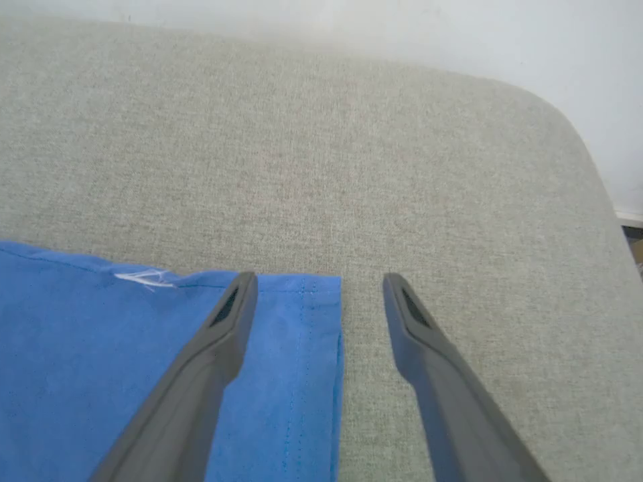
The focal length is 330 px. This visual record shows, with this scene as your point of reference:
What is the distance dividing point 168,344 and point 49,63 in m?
0.20

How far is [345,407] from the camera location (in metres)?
0.14

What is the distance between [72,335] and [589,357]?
0.833ft

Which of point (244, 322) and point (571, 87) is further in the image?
point (571, 87)

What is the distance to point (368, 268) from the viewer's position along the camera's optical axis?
0.17 metres

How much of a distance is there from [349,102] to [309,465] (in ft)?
0.71

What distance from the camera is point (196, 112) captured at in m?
0.20

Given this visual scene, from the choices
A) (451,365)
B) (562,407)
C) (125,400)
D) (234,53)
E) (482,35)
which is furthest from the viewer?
(482,35)

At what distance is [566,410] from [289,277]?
0.503 ft

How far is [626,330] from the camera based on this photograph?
7.62 inches

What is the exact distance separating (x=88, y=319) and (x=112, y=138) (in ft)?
0.34

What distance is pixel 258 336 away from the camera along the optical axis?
14.5 cm

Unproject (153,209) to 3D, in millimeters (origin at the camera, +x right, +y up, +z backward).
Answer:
(-84, 15, -163)

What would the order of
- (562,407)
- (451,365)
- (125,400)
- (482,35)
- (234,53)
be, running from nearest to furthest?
1. (451,365)
2. (125,400)
3. (562,407)
4. (234,53)
5. (482,35)

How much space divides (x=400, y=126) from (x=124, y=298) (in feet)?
0.64

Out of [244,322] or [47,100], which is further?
[47,100]

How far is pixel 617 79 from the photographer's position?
0.37 m

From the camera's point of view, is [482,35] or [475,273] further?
[482,35]

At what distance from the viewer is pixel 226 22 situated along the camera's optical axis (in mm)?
341

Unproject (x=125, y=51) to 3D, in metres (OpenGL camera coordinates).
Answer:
(-0.135, 0.130, -0.221)

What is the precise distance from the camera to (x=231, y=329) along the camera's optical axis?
8.3 cm

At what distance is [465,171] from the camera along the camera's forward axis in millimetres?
220

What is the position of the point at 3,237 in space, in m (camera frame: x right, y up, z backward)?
(-0.144, 0.001, -0.144)
